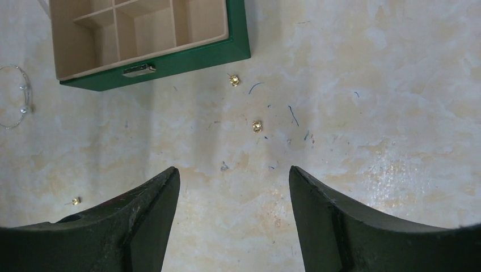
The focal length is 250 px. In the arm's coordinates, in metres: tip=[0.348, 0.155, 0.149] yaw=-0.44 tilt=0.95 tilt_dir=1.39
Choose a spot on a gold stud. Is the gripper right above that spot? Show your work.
Gold stud: at (256, 124)
Where the gripper would land: (275, 160)
Gap right in the image ≈ -0.020 m
Gap up in the image ≈ 0.040 m
Image right, in the arm's axes = (cos(yaw), sin(yaw)) = (cos(-0.44), sin(-0.44)) = (0.905, -0.426)
Image up, in the arm's axes = (-sin(yaw), cos(yaw)) = (0.426, 0.905)
Move = gap right * image right + gap up * image up = -0.020 * (0.905, -0.426) + 0.040 * (0.426, 0.905) = (-0.001, 0.045) m
Goal = tip + move = (0.348, 0.155) + (-0.001, 0.045) = (0.347, 0.200) m
Length of the move = sqrt((-0.001)^2 + 0.045^2) = 0.045 m
Lined up (within 0.02 m)? 0.045 >= 0.02, so no
